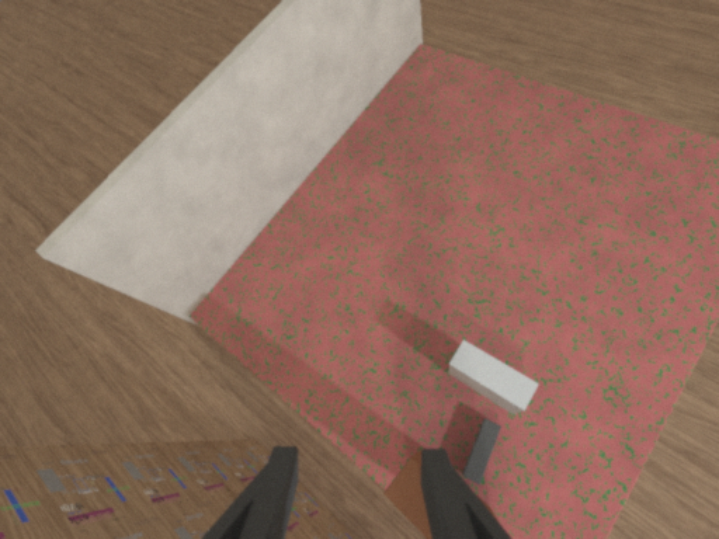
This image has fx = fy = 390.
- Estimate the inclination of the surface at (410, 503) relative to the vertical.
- 90 deg.
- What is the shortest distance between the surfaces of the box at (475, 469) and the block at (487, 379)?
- 26 mm.
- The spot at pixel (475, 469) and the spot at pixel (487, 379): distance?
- 130 mm.
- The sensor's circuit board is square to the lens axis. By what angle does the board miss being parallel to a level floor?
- 26 deg.
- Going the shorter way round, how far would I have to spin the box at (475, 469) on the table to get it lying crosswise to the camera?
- 63 deg.
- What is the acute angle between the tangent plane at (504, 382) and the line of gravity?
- 90 deg.
